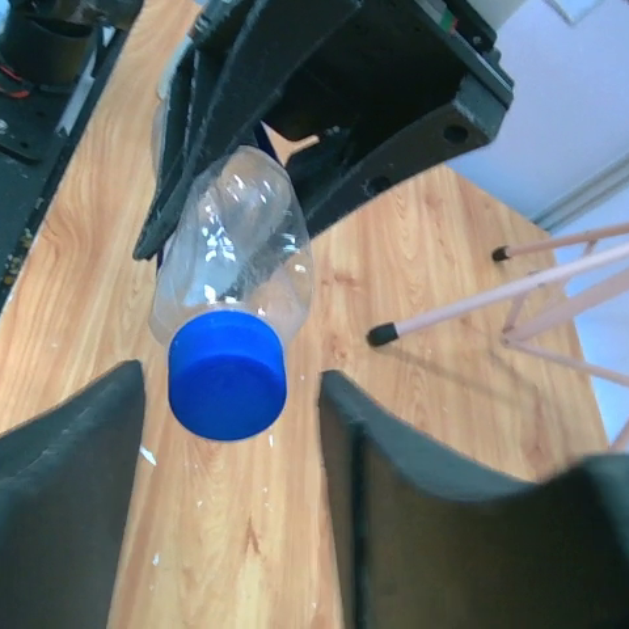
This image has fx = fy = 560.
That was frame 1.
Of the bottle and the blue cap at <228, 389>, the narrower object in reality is the blue cap.
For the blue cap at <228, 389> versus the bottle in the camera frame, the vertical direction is down.
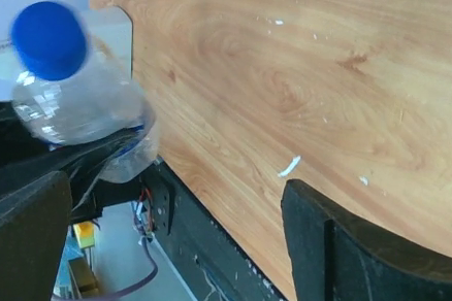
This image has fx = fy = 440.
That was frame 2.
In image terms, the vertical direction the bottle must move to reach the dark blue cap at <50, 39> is up.
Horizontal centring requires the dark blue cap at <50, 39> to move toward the right.
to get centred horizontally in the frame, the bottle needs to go right.
